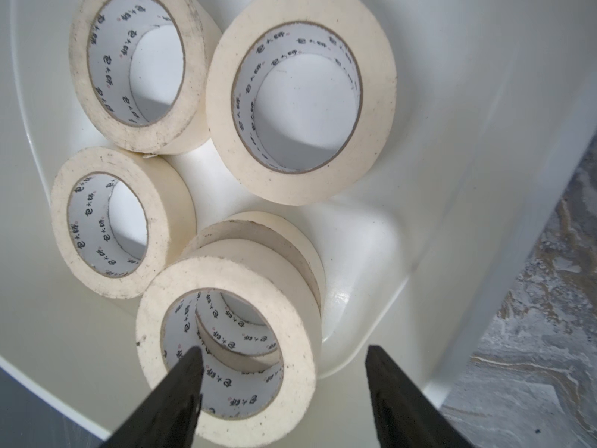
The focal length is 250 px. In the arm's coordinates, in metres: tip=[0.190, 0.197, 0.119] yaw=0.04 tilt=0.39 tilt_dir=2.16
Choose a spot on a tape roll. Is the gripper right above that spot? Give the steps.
Tape roll: at (219, 273)
Spot straight below the gripper: (307, 300)
Error right in the picture ≈ -0.049 m
Error up in the picture ≈ 0.016 m
Picture right, in the arm's axes = (cos(yaw), sin(yaw)) = (cos(0.04), sin(0.04)) = (0.999, 0.040)
Picture up, in the arm's axes = (-sin(yaw), cos(yaw)) = (-0.040, 0.999)
Move = error right · picture right + error up · picture up = -0.049 · (0.999, 0.040) + 0.016 · (-0.040, 0.999) = (-0.050, 0.014) m
Target = tip + move = (0.190, 0.197) + (-0.050, 0.014) = (0.140, 0.211) m
Length of the move = √((-0.050)² + 0.014²) = 0.052 m
Lined up (within 0.02 m)? 0.052 ≥ 0.02, so no
